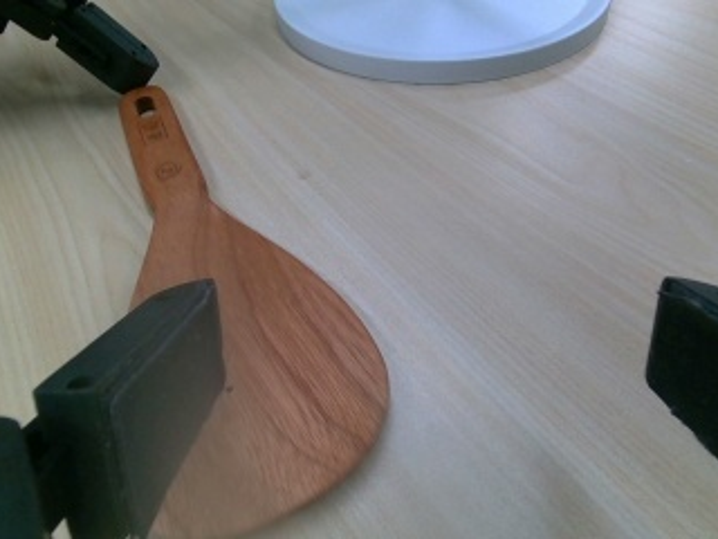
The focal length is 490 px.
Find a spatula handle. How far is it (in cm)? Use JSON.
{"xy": [160, 151], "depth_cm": 21.1}
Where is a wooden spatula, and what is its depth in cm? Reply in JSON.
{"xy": [292, 427], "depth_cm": 13.5}
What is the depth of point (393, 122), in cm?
23.1
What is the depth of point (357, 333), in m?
0.154
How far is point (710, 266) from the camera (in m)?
0.170
